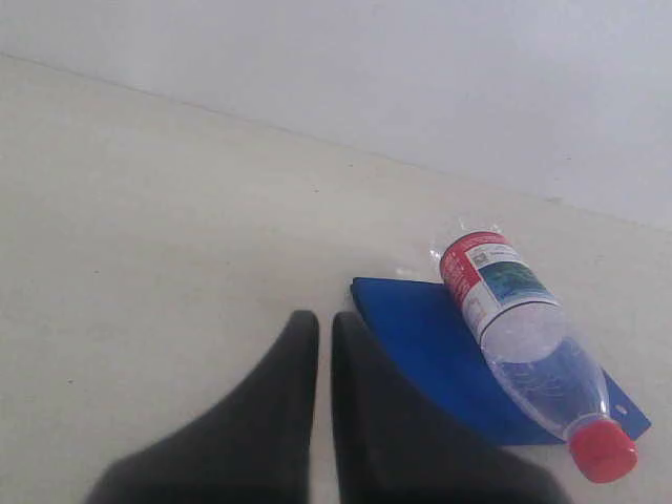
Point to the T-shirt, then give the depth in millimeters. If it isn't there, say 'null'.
null

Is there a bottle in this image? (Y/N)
Y

